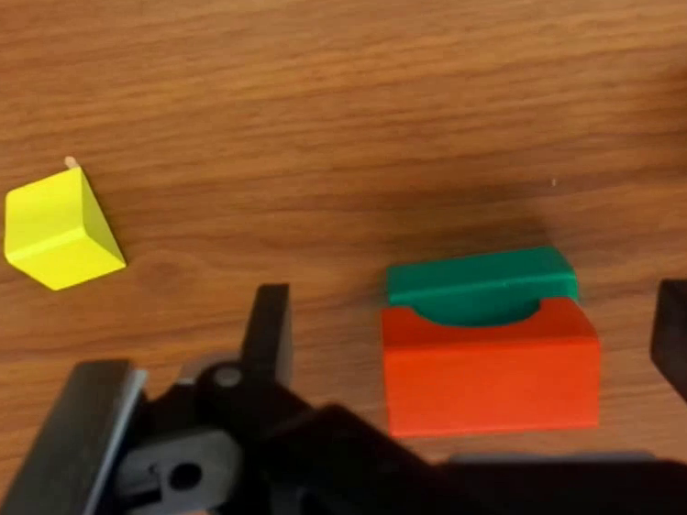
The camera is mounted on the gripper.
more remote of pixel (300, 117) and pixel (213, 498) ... Pixel (300, 117).
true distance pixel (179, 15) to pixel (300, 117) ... 0.051 m.
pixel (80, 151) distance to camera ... 0.235 m.
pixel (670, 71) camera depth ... 0.218 m.
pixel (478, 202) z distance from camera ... 0.234 m.
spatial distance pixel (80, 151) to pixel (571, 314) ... 0.172 m.
